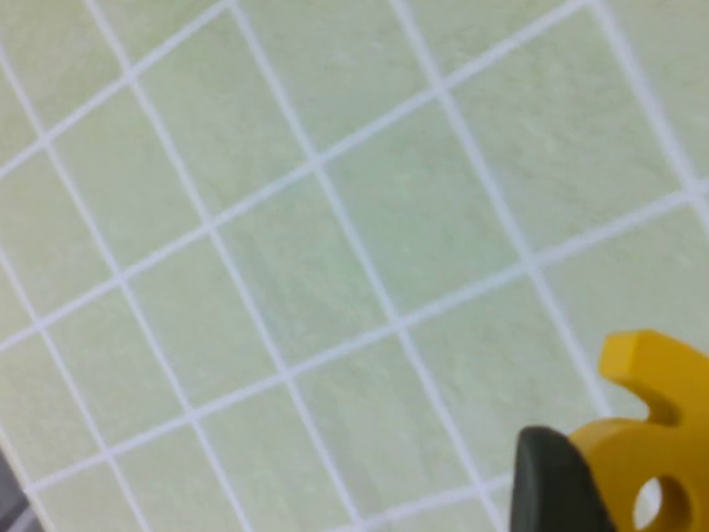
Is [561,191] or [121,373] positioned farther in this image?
[121,373]

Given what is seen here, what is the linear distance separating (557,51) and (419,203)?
0.047m

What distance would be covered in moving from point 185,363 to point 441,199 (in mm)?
96

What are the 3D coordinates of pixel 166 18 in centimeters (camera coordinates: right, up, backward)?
(-5.1, 6.7, -21.5)

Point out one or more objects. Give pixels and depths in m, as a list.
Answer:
- table (333, 209): 0.205 m

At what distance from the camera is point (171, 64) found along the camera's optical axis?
0.712 ft

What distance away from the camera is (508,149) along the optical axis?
0.603ft

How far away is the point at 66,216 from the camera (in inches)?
9.58

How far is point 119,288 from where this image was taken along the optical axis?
0.241 meters

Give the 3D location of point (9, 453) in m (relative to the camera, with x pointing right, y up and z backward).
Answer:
(-0.121, -0.066, -0.276)

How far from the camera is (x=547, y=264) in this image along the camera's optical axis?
185 mm

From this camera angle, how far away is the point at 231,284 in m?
0.223

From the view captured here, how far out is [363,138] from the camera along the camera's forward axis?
0.198 metres

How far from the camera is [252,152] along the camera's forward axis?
0.212 meters

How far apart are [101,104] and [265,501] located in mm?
127

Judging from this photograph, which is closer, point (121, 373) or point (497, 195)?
point (497, 195)

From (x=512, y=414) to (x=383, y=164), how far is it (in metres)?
0.071
